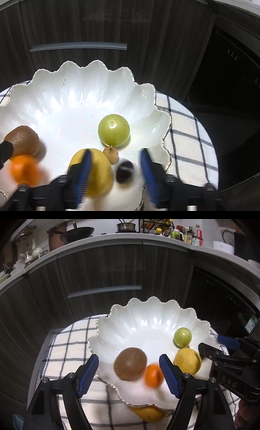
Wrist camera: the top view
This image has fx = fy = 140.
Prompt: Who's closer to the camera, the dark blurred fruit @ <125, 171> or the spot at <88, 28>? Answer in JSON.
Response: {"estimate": "dark blurred fruit @ <125, 171>"}

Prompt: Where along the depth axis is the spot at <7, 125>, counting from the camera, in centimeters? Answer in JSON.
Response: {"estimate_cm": 16.9}

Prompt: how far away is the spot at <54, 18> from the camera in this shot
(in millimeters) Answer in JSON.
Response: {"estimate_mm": 527}

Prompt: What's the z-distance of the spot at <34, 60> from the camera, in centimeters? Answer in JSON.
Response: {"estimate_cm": 69.1}

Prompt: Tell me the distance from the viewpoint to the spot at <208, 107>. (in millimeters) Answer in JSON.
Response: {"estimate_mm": 648}

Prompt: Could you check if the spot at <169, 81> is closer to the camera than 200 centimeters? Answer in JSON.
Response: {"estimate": true}

